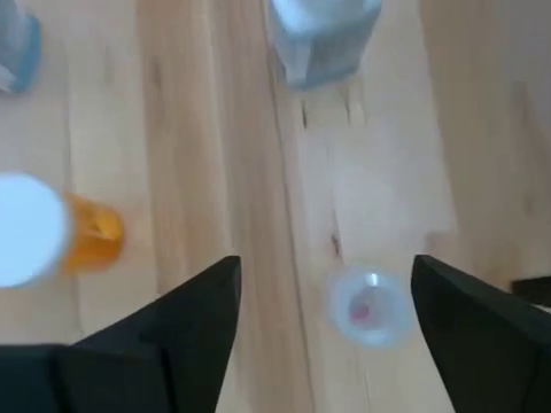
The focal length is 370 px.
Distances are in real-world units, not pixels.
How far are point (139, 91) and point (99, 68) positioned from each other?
0.093 ft

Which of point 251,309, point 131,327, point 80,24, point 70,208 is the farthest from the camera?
point 80,24

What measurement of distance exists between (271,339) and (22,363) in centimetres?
18.0

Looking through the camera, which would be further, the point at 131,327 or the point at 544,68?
the point at 544,68

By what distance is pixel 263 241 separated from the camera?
8.35 inches

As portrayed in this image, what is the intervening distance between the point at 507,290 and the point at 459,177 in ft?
0.234

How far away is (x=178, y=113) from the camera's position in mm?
222

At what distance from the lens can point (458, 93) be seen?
22.2cm

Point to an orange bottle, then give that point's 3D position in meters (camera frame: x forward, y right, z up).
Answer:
[21, 230], at (0.147, -0.098, -0.009)

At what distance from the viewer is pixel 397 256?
0.690 ft

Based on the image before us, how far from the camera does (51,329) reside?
0.207 metres

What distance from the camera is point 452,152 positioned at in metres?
0.218

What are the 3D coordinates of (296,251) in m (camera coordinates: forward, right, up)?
(0.211, 0.012, -0.026)

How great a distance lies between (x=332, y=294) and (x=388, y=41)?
15.7 centimetres

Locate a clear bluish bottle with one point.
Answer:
(367, 306)

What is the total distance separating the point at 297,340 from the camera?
0.673ft

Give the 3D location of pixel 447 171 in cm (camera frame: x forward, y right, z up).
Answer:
(21.6, 10.2, 2.1)

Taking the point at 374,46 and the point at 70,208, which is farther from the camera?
the point at 374,46

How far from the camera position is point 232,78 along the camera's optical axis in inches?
8.84
